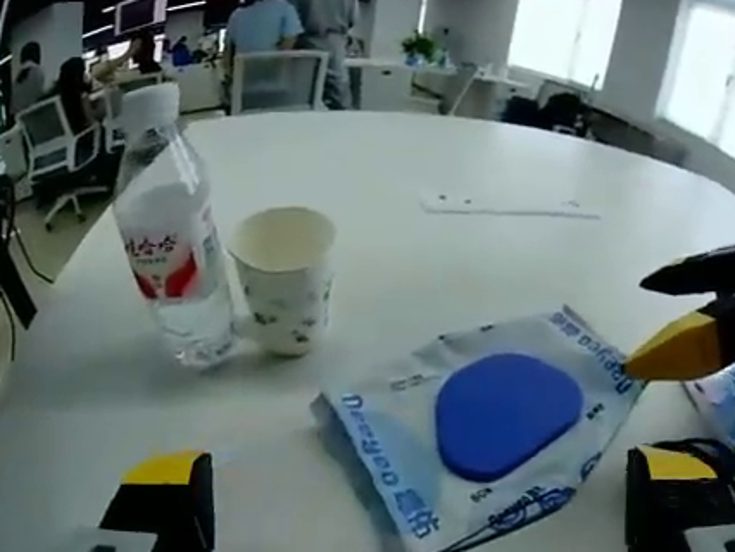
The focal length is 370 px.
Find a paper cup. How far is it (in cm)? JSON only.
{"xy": [285, 280], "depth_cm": 18.6}
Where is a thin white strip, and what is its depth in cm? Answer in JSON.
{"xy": [499, 204], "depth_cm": 47.9}
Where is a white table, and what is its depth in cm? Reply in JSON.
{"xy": [390, 250], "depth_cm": 35.4}
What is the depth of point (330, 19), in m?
1.824
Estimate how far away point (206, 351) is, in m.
0.213
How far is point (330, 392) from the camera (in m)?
0.222
